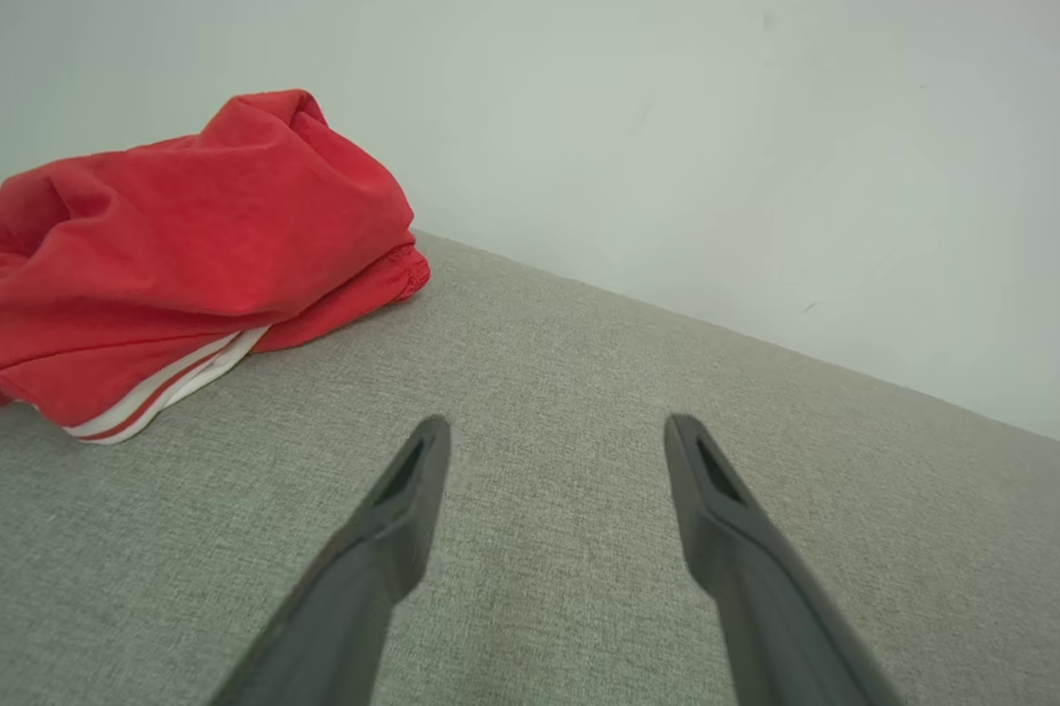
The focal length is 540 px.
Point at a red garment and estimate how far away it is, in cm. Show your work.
Position in the image: (184, 251)
Edge pixels: (81, 158), (166, 404)
Span in the image = √((166 - 81)² + (404 - 158)²) = 260 px
Real span ≈ 9.9 cm
Depth = focal length × real span / span in the image = 540 × 9.9 / 260 = 20.6 cm
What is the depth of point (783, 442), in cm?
31.1
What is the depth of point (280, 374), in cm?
24.3
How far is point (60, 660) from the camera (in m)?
0.143
